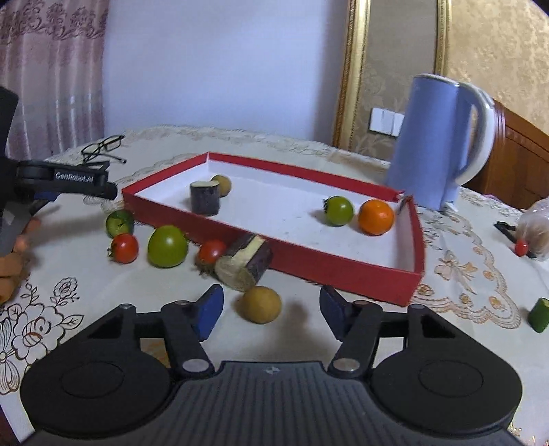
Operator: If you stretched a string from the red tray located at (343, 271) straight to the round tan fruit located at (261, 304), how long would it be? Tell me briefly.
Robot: Around 0.069 m.
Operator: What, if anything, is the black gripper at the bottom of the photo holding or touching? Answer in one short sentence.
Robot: It isn't clearly holding anything, though a small round tan object sits between its two fingertips.
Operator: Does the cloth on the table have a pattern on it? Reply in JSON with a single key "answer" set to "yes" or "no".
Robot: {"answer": "yes"}
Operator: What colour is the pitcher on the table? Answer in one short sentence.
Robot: The pitcher is blue.
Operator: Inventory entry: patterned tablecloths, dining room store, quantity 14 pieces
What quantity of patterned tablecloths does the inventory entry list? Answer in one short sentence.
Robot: The entry lists 14 pieces.
